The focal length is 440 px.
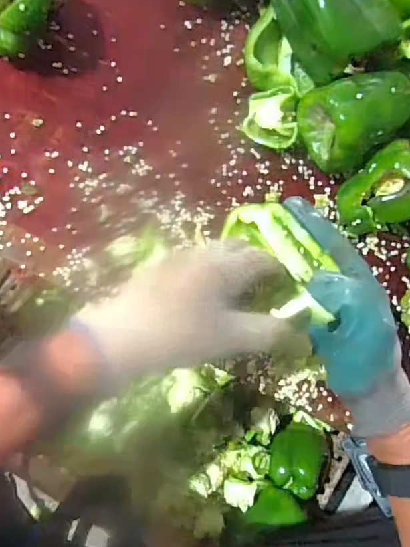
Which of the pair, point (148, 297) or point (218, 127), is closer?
point (148, 297)

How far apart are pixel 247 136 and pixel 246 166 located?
3.0 cm

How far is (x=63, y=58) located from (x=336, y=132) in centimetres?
26.8

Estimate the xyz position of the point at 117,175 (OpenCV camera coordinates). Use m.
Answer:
(-0.086, -0.093, 0.427)

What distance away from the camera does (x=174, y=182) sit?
0.44m

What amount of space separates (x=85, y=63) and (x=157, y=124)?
0.295 feet

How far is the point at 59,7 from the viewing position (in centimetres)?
44.9

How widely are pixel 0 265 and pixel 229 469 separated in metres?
0.36

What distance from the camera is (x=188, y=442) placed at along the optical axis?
0.51 metres

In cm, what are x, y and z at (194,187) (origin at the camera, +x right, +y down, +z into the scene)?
(-1.1, -8.3, 43.8)

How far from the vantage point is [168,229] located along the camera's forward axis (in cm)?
42.3

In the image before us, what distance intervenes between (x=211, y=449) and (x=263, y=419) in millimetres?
78

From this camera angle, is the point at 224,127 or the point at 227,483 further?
the point at 227,483

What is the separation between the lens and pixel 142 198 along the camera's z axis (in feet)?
1.40

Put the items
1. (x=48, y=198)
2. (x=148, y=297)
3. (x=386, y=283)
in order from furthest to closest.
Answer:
(x=386, y=283) → (x=48, y=198) → (x=148, y=297)

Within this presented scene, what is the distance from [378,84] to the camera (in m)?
0.41

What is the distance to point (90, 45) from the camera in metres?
0.45

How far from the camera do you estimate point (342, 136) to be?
409 millimetres

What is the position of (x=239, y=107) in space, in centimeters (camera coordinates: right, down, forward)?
(3.3, -16.5, 46.1)

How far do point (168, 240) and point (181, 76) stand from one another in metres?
0.17

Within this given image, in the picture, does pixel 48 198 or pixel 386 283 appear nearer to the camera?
pixel 48 198

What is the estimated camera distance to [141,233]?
16.48 inches

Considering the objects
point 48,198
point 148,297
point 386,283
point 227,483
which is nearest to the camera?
point 148,297
